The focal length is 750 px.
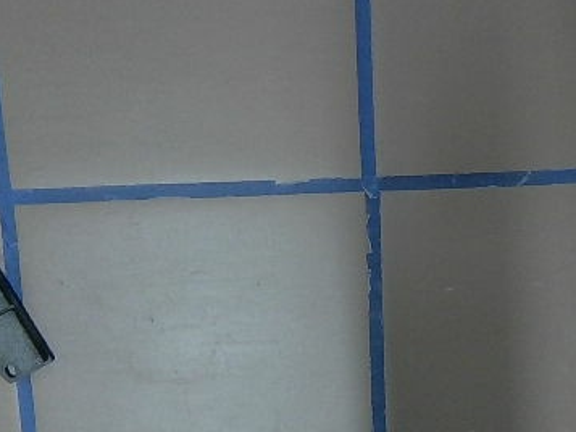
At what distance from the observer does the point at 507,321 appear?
50.2 cm

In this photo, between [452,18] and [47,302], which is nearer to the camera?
[452,18]

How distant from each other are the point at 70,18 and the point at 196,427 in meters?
0.282

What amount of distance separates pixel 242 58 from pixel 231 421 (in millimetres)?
245

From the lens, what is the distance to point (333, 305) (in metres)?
0.507

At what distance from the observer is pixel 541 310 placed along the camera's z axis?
50.0 centimetres

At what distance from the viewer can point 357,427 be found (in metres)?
0.514

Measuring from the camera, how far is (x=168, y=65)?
1.637 ft

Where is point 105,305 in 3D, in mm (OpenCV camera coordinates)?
(-122, 61, 516)

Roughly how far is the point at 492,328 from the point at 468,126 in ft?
0.455

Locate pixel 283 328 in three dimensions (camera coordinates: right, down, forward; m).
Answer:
(-0.003, 0.077, 0.510)

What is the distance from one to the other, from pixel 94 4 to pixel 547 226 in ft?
1.078

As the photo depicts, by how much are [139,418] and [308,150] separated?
218mm

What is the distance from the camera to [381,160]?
1.629ft

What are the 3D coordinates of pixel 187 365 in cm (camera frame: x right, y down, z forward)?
(-6.8, 10.2, 51.6)

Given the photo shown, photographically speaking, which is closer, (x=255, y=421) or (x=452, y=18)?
(x=452, y=18)

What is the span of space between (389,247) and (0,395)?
0.931ft

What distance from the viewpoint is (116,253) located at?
0.512 metres

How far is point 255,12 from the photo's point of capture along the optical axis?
493mm

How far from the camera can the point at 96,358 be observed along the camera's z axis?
1.704 feet
